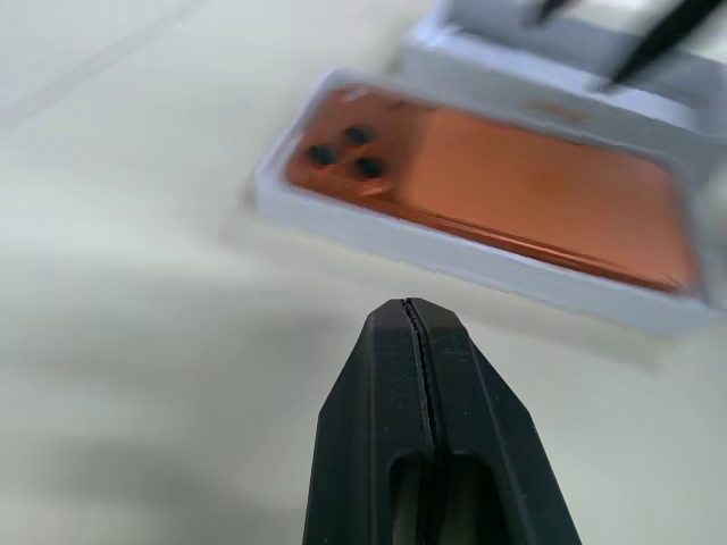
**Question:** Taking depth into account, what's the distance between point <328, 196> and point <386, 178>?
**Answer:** 0.023 m

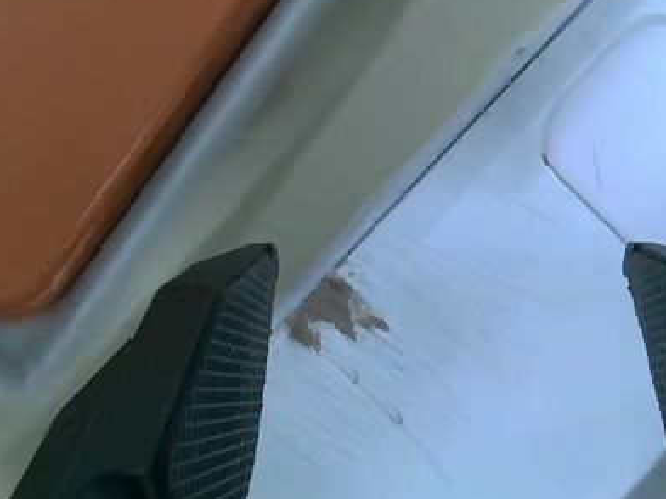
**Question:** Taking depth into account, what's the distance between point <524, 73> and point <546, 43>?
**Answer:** 0.008 m

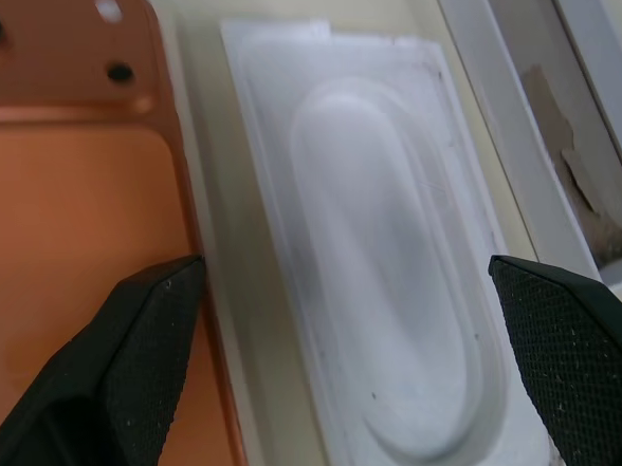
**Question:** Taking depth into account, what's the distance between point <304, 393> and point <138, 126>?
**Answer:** 0.087 m

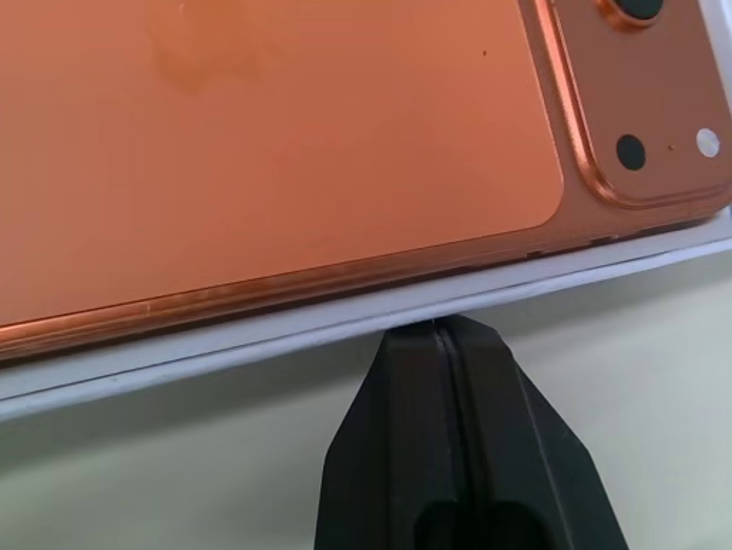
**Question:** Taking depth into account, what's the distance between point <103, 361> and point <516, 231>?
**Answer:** 0.065 m

